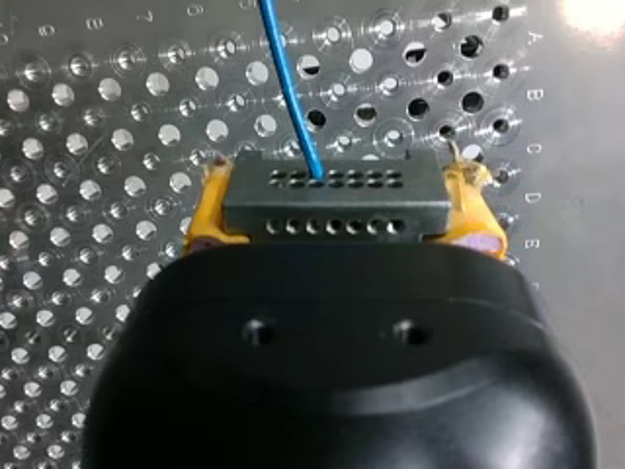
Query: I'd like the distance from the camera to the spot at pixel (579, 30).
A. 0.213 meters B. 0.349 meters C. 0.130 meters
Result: A.
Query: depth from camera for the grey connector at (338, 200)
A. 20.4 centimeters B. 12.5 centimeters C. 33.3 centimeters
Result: B.
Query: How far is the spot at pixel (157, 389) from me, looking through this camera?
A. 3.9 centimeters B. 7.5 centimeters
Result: B.
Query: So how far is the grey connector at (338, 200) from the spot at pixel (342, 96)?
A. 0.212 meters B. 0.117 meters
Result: B.
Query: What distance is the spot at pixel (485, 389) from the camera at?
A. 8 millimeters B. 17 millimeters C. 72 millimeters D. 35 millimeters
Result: C.
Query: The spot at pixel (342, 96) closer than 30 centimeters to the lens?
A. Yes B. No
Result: A.
